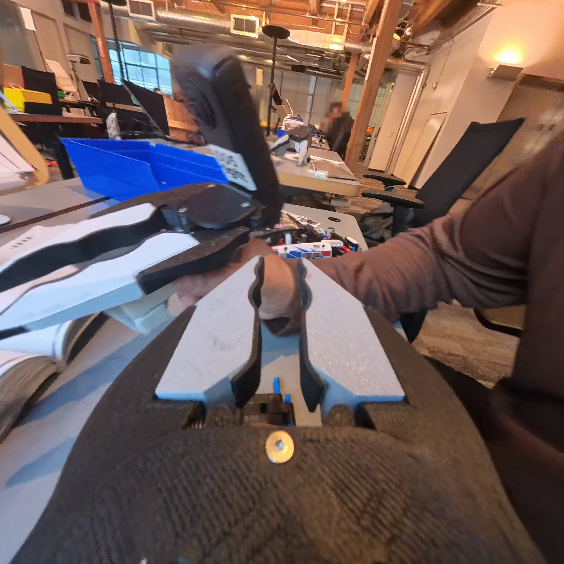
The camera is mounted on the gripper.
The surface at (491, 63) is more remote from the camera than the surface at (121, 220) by 3961 mm.
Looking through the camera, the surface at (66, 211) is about 447 mm away.
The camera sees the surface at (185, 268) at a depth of 133 mm.
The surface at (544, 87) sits 4298 mm from the camera.
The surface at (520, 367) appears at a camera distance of 226 mm.
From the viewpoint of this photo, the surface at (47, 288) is 113 mm away.
